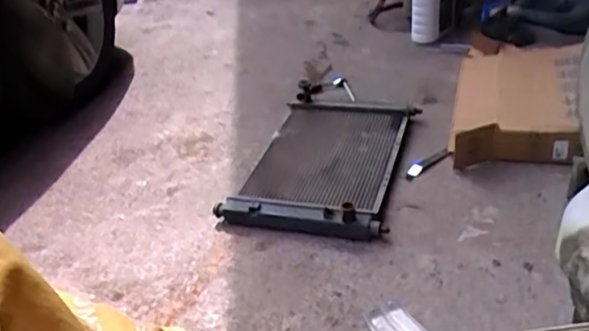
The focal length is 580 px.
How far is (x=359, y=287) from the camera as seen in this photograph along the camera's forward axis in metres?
1.200

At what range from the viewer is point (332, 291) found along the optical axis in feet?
3.912

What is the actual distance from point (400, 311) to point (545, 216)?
0.438 meters

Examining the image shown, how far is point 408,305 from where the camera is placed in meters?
1.137

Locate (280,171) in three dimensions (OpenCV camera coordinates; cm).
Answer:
(-3.7, 1.8, 158.8)

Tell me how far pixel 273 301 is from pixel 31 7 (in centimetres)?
113.5

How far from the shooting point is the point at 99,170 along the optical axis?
1659 millimetres

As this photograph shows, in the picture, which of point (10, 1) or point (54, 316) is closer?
point (54, 316)

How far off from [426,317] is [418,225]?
26.3 cm

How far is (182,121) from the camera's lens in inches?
75.54

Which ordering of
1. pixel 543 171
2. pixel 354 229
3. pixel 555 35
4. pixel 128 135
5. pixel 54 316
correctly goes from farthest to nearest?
pixel 555 35
pixel 128 135
pixel 543 171
pixel 354 229
pixel 54 316

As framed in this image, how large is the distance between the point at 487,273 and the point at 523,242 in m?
0.135

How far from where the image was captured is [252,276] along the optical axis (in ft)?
4.125

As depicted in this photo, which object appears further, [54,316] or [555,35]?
[555,35]

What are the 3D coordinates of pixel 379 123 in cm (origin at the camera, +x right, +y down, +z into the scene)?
(25.2, -12.5, 174.3)

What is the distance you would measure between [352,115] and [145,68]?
0.947 meters

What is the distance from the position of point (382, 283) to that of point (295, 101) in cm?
82.7

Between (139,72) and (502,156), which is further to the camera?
(139,72)

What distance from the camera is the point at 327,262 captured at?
50.10 inches

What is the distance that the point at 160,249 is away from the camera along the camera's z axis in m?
1.348

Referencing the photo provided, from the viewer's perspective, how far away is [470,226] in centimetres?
131.6

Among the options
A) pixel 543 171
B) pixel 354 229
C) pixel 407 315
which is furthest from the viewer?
pixel 543 171

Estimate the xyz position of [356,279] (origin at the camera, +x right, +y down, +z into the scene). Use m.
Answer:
(0.130, 0.240, 1.223)
